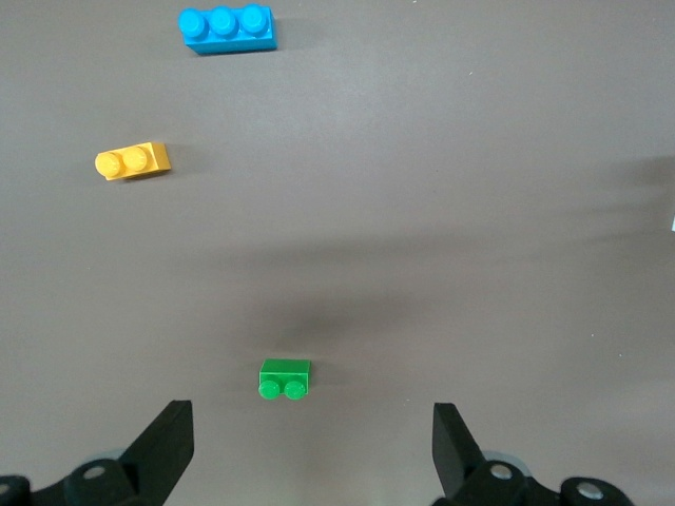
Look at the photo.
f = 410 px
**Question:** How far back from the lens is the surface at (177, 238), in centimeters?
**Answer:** Somewhere near 52.6 cm.

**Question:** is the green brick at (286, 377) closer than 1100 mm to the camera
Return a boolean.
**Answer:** true

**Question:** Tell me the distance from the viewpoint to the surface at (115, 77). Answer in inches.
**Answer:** That's 18.7 in.

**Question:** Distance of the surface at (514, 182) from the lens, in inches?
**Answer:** That's 20.1 in.

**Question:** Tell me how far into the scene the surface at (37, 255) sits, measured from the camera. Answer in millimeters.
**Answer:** Roughly 530 mm.

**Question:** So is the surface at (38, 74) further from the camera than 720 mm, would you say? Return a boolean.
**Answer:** false

